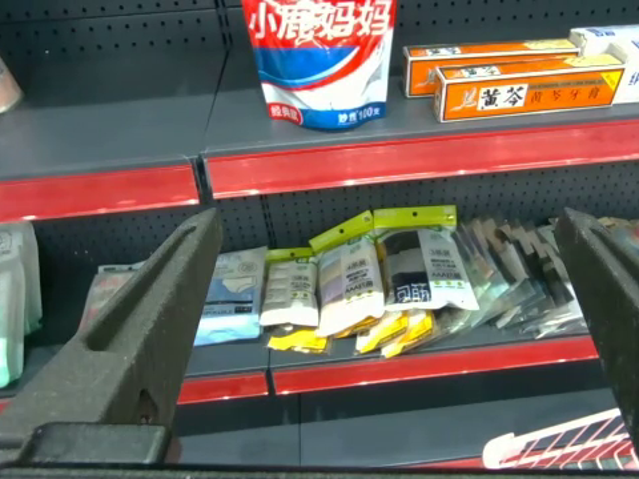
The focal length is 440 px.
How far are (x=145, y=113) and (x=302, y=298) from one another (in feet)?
1.29

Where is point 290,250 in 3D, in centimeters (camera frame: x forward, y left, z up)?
(86.8, 5.6, -2.2)

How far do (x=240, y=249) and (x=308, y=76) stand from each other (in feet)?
1.71

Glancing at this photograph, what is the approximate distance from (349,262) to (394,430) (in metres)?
0.51

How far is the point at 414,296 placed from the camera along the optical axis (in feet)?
2.22

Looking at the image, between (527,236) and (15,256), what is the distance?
37.13 inches

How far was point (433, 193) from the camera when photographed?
2.768 feet

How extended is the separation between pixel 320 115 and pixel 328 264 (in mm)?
417

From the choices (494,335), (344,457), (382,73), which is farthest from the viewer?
(344,457)

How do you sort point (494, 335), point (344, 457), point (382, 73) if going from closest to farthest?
point (382, 73) → point (494, 335) → point (344, 457)

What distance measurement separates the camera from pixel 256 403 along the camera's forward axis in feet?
3.59

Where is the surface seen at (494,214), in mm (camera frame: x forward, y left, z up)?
(892, -361, 51)

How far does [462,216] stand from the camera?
0.88 metres

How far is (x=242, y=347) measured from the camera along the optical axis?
752mm

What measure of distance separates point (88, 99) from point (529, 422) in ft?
3.59

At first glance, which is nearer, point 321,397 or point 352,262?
point 352,262

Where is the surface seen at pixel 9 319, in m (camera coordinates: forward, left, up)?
(0.760, 0.504, -0.132)

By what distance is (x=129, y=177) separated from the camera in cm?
43.3

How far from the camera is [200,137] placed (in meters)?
0.46

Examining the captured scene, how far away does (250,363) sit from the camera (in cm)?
73.0

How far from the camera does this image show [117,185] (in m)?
0.44

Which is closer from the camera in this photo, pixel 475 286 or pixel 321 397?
pixel 475 286

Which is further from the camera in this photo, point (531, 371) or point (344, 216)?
point (531, 371)
